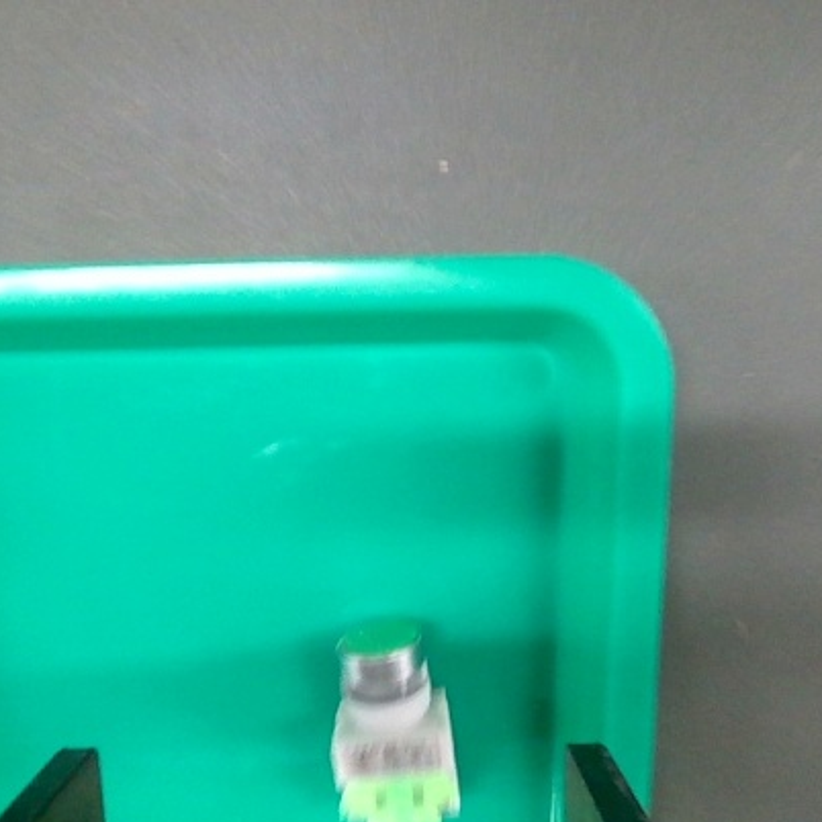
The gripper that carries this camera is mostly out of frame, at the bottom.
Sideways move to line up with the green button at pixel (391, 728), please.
Probably 1.2 cm to the right.
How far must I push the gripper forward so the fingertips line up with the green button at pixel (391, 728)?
That'd be 7.8 cm.
